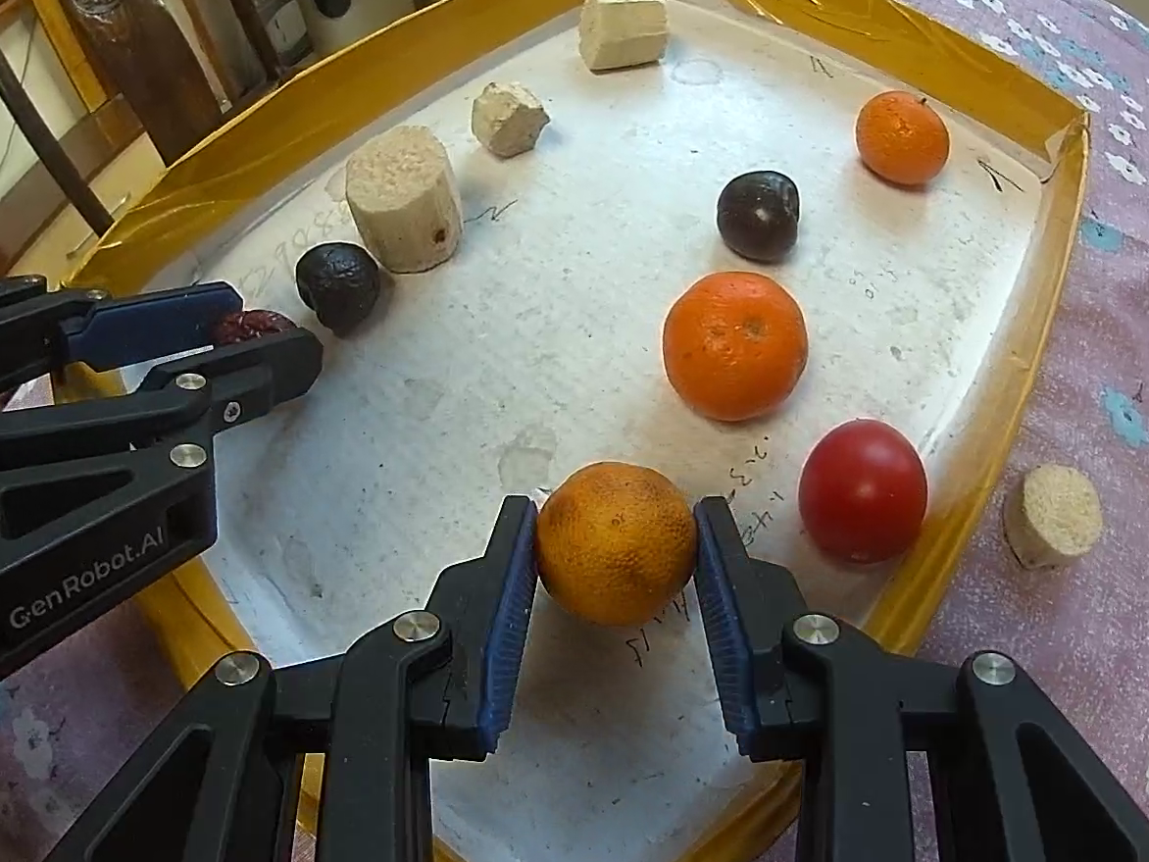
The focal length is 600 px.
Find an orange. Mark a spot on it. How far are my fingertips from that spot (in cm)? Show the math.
Where the fingertips would meet: at (610, 525), depth ~ 12.9 cm
Orange: at (734, 338), depth ~ 13.1 cm
Forward = object depth - fingertip depth = 13.1 - 12.9 = 0.2 cm
Right of the fingertips ~ 2.7 cm
Down from the fingertips ~ -4.1 cm
Straight-line distance = sqrt(forward**2 + right**2 + down**2) = sqrt(0.2**2 + 2.7**2 + (-4.1)**2) = 4.9 cm
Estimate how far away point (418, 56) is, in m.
0.21
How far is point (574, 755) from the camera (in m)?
0.11
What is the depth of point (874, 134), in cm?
18.6
